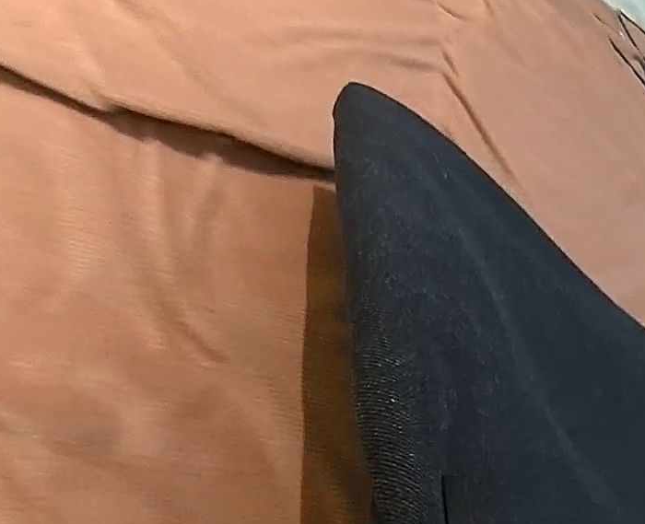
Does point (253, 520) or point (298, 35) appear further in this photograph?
point (298, 35)

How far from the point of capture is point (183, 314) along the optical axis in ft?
0.62

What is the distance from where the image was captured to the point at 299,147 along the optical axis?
251 mm

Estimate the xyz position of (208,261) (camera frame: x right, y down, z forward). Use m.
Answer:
(-0.042, -0.001, 0.207)

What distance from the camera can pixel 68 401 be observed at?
0.15m

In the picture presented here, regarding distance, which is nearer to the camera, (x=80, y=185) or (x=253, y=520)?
(x=253, y=520)

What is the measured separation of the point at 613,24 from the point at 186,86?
27.24 inches

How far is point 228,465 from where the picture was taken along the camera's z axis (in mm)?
168

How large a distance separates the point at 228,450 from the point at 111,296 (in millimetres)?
64

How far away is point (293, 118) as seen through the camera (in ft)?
0.86

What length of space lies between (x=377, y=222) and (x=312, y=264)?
0.08 m

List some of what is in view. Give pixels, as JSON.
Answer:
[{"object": "dark pants", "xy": [526, 348]}]

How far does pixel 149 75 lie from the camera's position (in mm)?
234

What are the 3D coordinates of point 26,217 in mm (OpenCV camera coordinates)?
(-103, -18, 178)

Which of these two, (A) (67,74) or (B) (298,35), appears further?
(B) (298,35)

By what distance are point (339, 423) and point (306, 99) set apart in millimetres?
159

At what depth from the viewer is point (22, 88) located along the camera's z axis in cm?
20.1

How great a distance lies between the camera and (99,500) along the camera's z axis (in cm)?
14.4
